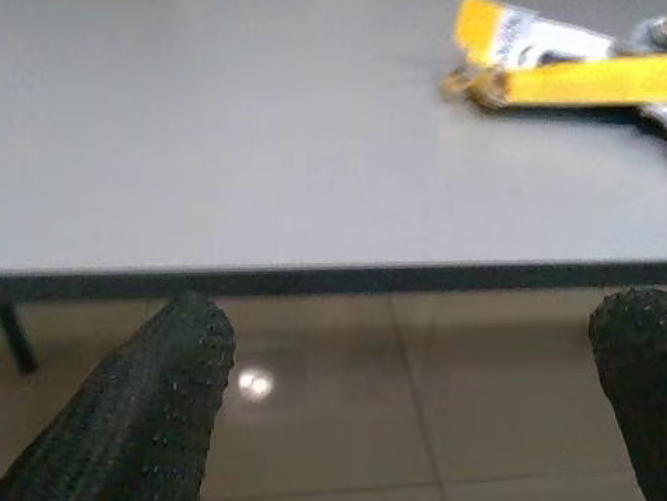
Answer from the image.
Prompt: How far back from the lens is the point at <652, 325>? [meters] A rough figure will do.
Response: Close to 0.08 meters.

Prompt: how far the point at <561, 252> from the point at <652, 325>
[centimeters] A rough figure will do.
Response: That's roughly 17 centimeters.

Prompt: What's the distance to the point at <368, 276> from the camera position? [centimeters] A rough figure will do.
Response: 23 centimeters or so.

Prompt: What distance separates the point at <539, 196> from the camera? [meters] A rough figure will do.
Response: Depth: 0.28 meters.

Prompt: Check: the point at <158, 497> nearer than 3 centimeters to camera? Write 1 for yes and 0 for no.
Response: 0

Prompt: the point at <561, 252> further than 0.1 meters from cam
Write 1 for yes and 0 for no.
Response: 1

